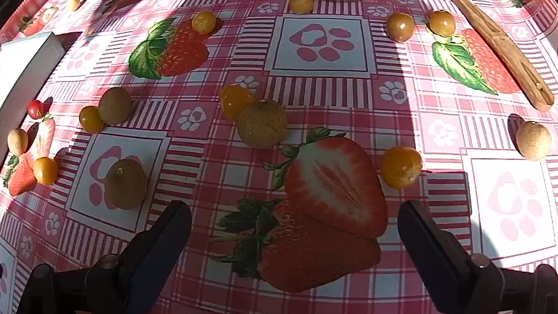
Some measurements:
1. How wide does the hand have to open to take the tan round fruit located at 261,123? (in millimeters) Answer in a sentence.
The tan round fruit located at 261,123 is approximately 26 millimeters in width.
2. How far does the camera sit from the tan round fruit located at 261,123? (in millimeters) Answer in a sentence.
The tan round fruit located at 261,123 lies at roughly 137 millimeters from the camera.
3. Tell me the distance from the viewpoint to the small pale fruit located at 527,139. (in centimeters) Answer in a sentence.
The camera is separated from the small pale fruit located at 527,139 by 12.2 centimeters.
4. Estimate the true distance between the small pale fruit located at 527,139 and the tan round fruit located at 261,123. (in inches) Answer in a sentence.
The distance of the small pale fruit located at 527,139 from the tan round fruit located at 261,123 is about 6.3 inches.
